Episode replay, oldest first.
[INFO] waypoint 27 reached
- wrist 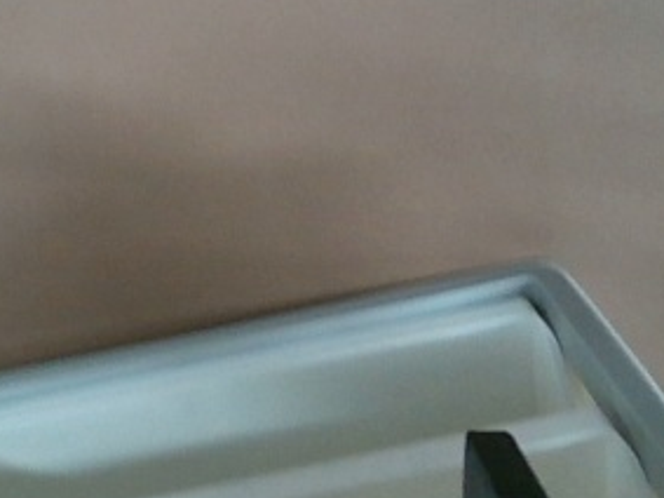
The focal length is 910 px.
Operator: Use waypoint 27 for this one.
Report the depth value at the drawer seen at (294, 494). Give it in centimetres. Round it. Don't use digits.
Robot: thirty centimetres
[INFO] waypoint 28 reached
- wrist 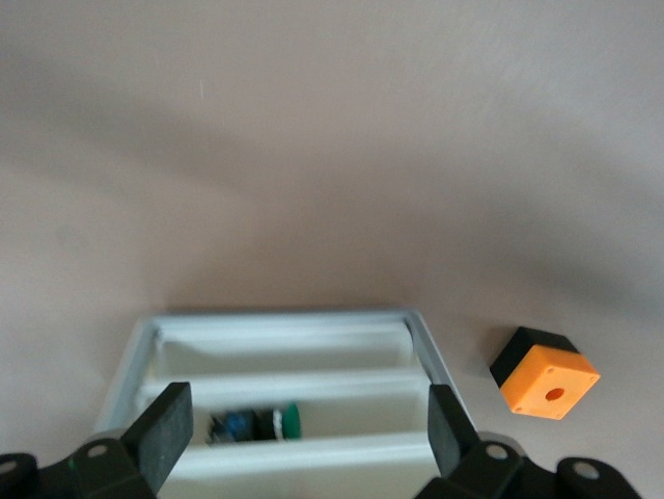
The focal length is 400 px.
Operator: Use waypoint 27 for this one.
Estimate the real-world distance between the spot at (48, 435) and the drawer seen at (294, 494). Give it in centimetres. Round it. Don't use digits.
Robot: twelve centimetres
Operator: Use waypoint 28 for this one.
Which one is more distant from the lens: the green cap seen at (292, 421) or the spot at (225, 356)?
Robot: the spot at (225, 356)
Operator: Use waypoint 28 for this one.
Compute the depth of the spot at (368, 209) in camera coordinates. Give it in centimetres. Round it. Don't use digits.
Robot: thirty-seven centimetres
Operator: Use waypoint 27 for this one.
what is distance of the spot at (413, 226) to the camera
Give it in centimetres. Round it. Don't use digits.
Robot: thirty-six centimetres
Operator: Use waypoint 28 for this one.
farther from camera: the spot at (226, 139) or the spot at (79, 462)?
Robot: the spot at (226, 139)
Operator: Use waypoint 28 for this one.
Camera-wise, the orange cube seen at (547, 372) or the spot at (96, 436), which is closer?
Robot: the spot at (96, 436)
